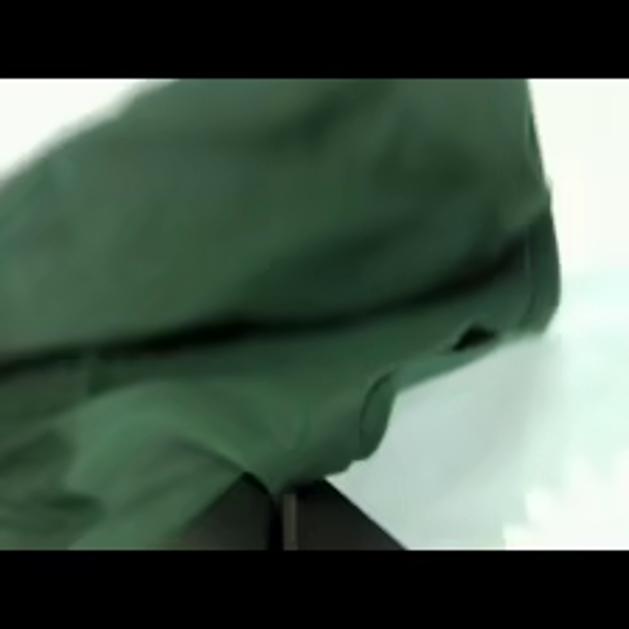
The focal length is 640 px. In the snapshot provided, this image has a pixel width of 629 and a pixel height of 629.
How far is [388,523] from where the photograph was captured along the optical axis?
0.32 meters

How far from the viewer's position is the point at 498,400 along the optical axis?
27.5cm

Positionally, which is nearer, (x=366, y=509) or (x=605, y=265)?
(x=605, y=265)

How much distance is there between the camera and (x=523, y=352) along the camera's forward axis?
265mm

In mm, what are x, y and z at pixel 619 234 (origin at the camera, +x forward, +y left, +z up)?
(238, -128, 43)

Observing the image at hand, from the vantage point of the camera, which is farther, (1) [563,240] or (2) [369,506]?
(2) [369,506]

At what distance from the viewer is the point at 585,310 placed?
0.819ft

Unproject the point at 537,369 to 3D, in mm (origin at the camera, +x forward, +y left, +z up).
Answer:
(263, -108, -8)

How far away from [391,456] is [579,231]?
13.0cm

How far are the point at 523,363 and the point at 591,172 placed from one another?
7.8cm

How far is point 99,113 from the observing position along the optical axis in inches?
14.49

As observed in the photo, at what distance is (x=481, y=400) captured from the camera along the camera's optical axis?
0.915ft

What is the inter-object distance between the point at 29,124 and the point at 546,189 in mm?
312

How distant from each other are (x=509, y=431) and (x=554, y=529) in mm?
44

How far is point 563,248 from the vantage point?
0.823 ft

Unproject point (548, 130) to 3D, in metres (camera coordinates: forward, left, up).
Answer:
(0.244, -0.104, 0.083)

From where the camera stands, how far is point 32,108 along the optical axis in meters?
0.40

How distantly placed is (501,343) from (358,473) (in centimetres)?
9.8

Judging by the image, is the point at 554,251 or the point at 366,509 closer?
the point at 554,251

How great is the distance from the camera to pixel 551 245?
256 mm

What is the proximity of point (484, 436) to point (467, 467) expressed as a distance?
0.02 metres
